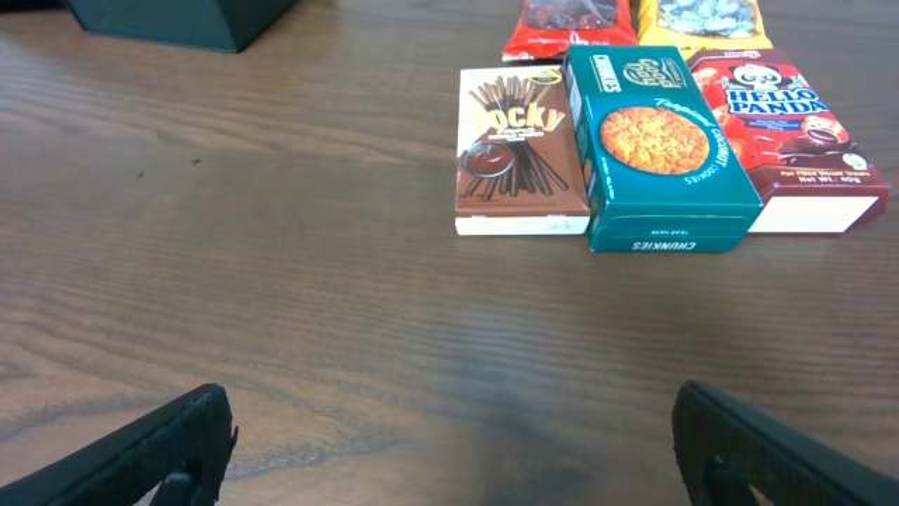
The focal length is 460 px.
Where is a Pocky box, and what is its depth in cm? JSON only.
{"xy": [513, 152], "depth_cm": 27.8}
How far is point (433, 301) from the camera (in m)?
0.245
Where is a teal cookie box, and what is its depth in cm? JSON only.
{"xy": [653, 144], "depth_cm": 24.9}
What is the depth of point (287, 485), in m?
0.191
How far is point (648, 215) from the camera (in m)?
0.232
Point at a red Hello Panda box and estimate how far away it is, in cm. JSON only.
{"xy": [795, 134], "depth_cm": 26.1}
